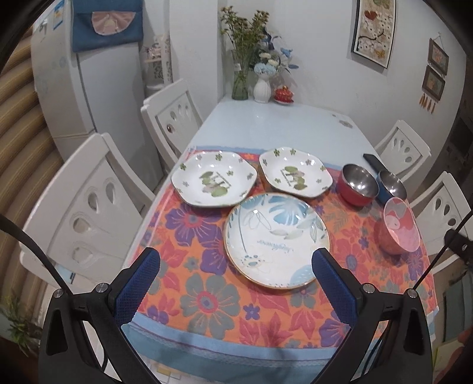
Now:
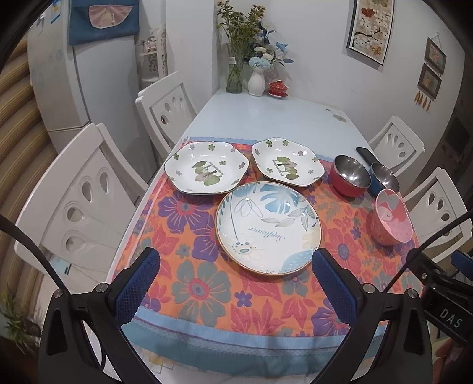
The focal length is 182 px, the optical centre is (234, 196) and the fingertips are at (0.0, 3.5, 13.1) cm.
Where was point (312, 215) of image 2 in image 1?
[320, 226]
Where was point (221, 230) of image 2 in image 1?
[229, 243]
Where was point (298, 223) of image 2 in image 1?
[307, 235]
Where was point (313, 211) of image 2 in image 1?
[321, 223]
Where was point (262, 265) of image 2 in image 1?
[270, 279]
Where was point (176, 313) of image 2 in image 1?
[185, 326]
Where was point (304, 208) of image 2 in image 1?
[313, 219]
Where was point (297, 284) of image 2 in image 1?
[305, 296]
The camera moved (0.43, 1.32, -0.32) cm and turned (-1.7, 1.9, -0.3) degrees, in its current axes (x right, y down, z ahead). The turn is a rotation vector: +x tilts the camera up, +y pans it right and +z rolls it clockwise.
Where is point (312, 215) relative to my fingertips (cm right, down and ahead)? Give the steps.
Match in image 1: (320, 226)
Lens distortion: small
Corrected for the turn = (320, 226) rotated by (1.7, -1.9, 0.3) degrees = (312, 221)
Disparity in y = 221 - 215 = 6 px, too small to triangulate
Estimated depth ~ 34.2 cm
Right of the camera ~ 15.7 cm
Down from the camera ~ 3.7 cm
From the fingertips = (right, down, depth) - fingertips = (15.7, 3.7, 34.2) - (0.0, 3.5, 13.1) = (15.7, 0.2, 21.1) cm
Is that point where the fingertips would close? no
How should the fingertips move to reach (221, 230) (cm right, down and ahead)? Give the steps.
Match in image 1: (229, 243)
Lens distortion: small
Corrected for the turn = (229, 243) rotated by (1.7, -1.9, 0.3) degrees = (223, 237)
Disparity in y = 237 - 230 = 7 px, too small to triangulate
Estimated depth ~ 31.0 cm
Right of the camera = (x - centre x) * depth / focal length = (221 - 234) * 31.0 / 182 = -2.2 cm
Down from the camera = (y - centre y) * depth / focal length = (230 - 196) * 31.0 / 182 = 5.8 cm
From the fingertips = (right, down, depth) - fingertips = (-2.2, 5.8, 31.0) - (0.0, 3.5, 13.1) = (-2.2, 2.3, 17.9) cm
Is that point where the fingertips would close? no
